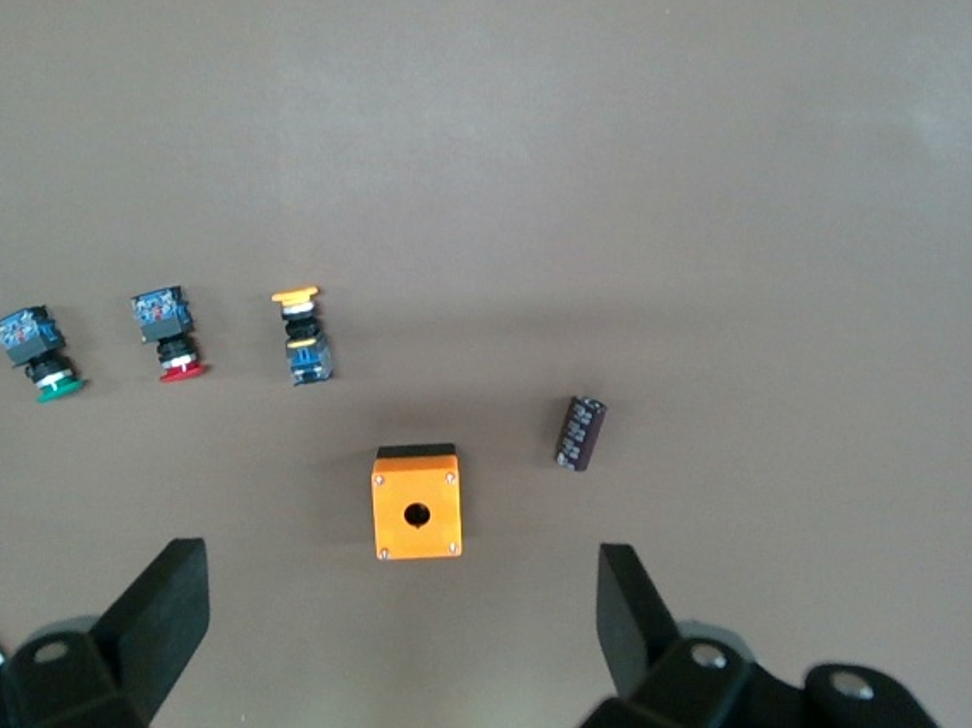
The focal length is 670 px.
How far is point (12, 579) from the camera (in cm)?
61.9
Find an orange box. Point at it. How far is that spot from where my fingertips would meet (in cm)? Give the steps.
Where the fingertips would meet: at (409, 560), depth ~ 16.4 cm
Orange box: at (417, 479), depth ~ 55.4 cm
Ahead = object depth - fingertip depth = 55.4 - 16.4 = 39.0 cm
Right of the fingertips ~ -1.9 cm
Down from the fingertips ~ 7.5 cm
Distance = sqrt(ahead**2 + right**2 + down**2) = sqrt(39.0**2 + (-1.9)**2 + 7.5**2) = 39.8 cm
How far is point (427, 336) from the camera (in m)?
0.592
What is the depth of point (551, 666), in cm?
65.5
